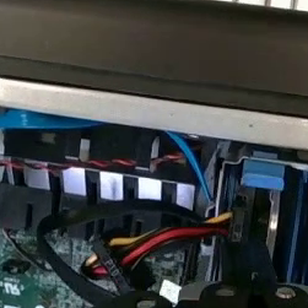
Query: What's the distance from my viewpoint to the surface at 289,14? Give it in cm. Reply in plain English.
Result: The estimated depth of the surface at 289,14 from the camera is 16.6 centimeters.
Query: What's the depth to the surface at 157,97? Give it in cm. Reply in plain English.
Result: In camera coordinates, the surface at 157,97 has a depth of 17.5 centimeters.
Query: Checking: how far is the surface at 49,18 from my camera right now? Give it in cm. Reply in plain English.
Result: Relative to the camera, the surface at 49,18 sits at a depth of 17.7 centimeters.
Query: The surface at 59,172 vs the surface at 130,86: is the first one farther from the camera?
Result: Yes.
Query: Is the surface at 303,151 less than 30 centimeters out from the lens?
Result: Yes.
Query: Estimate the distance from the camera to the surface at 183,107. Give it in cm. Reply in plain English.
Result: The z-distance from the camera to the surface at 183,107 is 17.2 centimeters.
Query: Find the real distance, not the image one, between the surface at 183,107 and the surface at 130,86. Give it in cm. Reply in plain English.
Result: The 3D distance between the surface at 183,107 and the surface at 130,86 comes to 2.0 centimeters.
Query: Length of the straight line joining the surface at 157,97 and the surface at 49,18? Give it in cm. Reply in plain English.
Result: The distance separating the surface at 157,97 and the surface at 49,18 is roughly 4.8 centimeters.
